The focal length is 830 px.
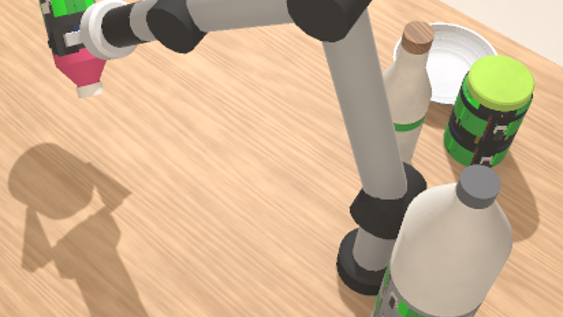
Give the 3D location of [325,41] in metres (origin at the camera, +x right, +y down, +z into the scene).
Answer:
(0.034, -0.091, 0.648)

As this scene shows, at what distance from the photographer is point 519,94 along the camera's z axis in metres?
0.927

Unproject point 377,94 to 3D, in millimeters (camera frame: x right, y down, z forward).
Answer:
(79, -53, 704)

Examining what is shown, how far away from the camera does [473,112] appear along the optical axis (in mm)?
948

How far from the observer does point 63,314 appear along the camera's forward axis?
0.902m

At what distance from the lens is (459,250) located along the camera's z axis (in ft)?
2.240

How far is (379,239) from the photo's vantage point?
2.801ft

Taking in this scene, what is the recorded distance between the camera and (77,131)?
1.031 m

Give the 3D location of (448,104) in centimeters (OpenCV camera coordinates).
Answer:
(20.3, -6.7, 104.7)

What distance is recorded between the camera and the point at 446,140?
1031mm

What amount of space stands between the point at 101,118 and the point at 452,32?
0.472m

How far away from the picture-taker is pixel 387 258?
896 mm

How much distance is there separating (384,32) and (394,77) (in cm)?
27.4

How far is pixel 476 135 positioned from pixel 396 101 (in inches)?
5.11

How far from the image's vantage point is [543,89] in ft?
3.612
